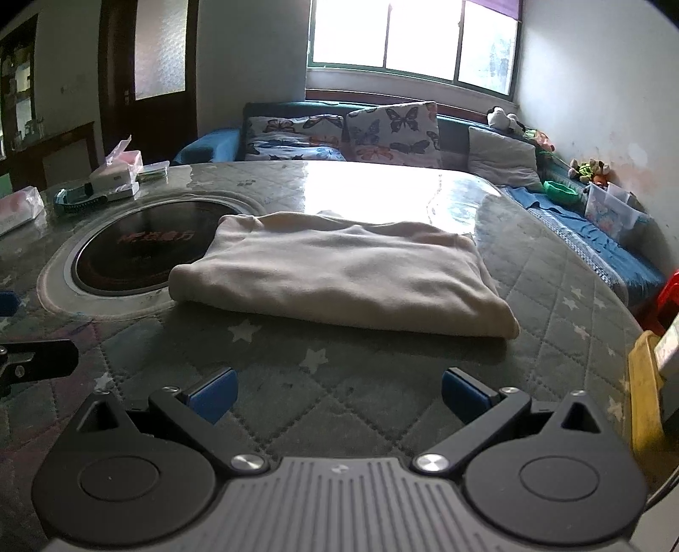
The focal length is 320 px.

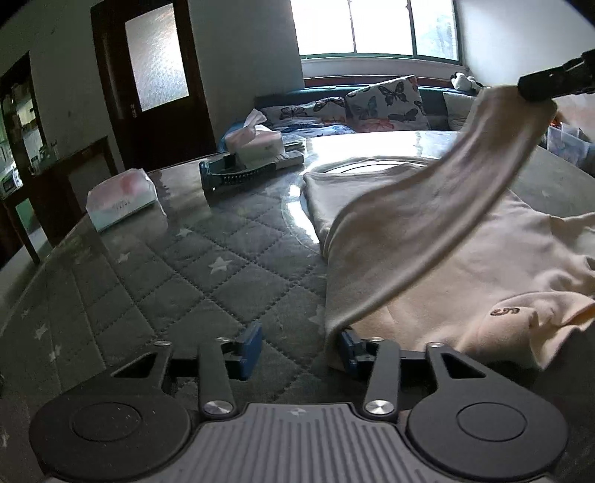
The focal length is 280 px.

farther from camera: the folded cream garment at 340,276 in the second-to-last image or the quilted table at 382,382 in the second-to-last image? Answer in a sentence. Of the folded cream garment at 340,276 in the second-to-last image and the quilted table at 382,382 in the second-to-last image, the more distant from the viewpoint is the folded cream garment.
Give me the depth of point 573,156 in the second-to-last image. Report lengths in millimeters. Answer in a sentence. Measured from the camera, point 573,156 in the second-to-last image is 1823 mm away.
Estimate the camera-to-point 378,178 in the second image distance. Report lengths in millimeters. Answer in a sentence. Point 378,178 in the second image appears at a camera distance of 370 mm.
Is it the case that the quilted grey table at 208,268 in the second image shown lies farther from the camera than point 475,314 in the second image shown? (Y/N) Y
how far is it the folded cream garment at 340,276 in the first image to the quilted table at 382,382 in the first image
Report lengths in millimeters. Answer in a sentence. The 3D distance between the folded cream garment at 340,276 in the first image and the quilted table at 382,382 in the first image comes to 91 mm.
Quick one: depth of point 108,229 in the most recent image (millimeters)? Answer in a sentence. From the lens, point 108,229 in the most recent image is about 374 mm away.
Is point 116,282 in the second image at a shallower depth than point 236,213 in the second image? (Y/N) Y
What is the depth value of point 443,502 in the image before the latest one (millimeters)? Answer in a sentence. From the lens, point 443,502 in the image before the latest one is about 43 mm away.
